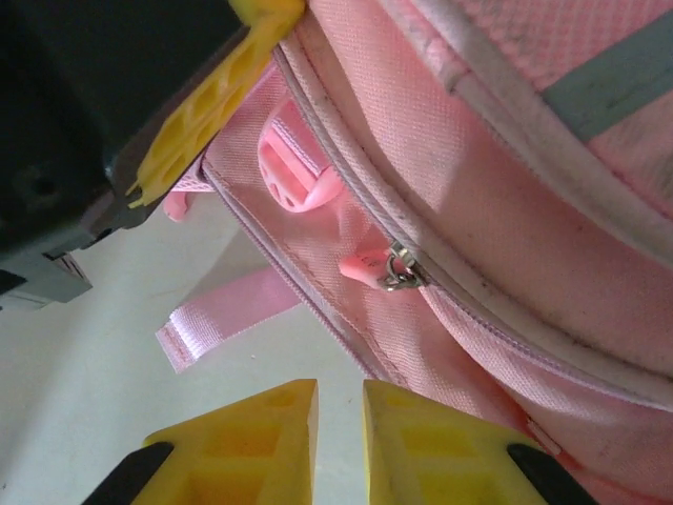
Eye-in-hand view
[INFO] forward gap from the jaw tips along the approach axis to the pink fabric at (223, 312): 0.104 metres
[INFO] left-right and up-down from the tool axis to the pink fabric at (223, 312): left by 0.059 metres and down by 0.049 metres
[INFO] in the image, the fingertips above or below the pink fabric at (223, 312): below
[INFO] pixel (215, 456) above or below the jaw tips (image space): below
